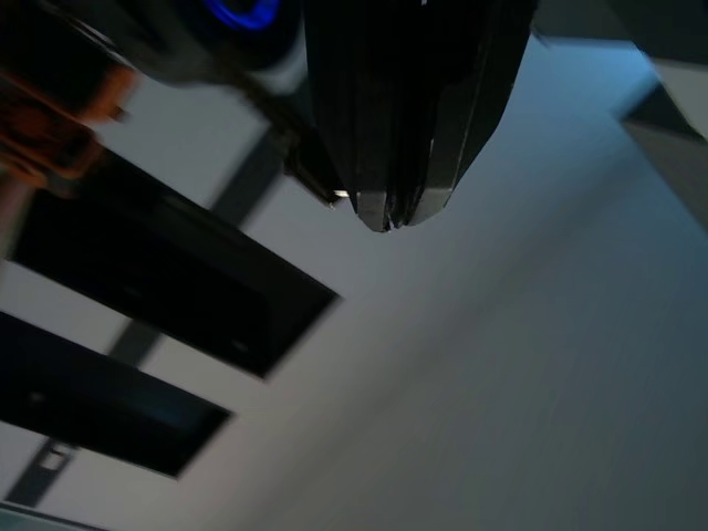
Checking the surface at 383,224 against the surface at 461,116, the farther from the camera turns out to be the surface at 383,224.
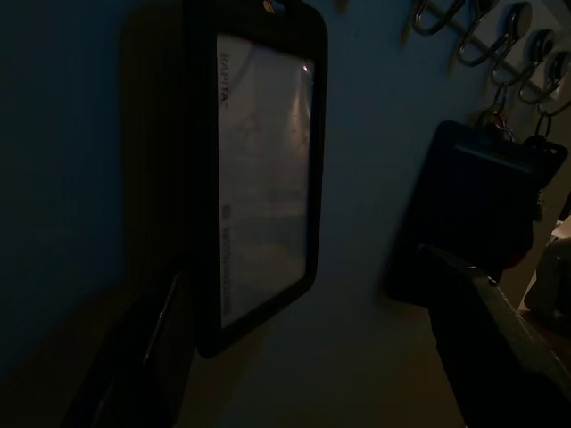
Checking the surface at 29,149 against the surface at 497,62, the farther from the camera turns out to be the surface at 497,62.
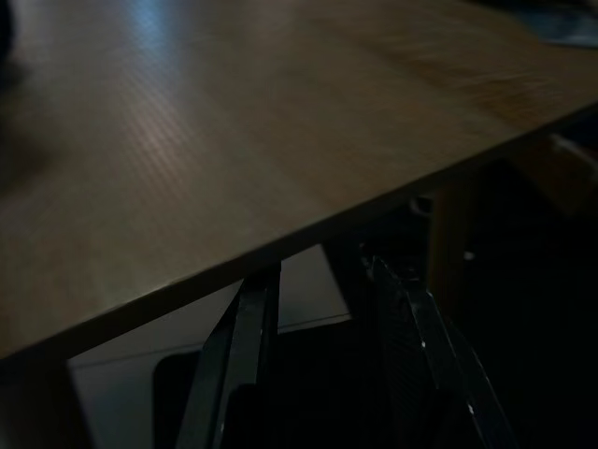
Checking the surface at 258,373 against the surface at 117,288, the farther from the camera turns out to be the surface at 117,288.
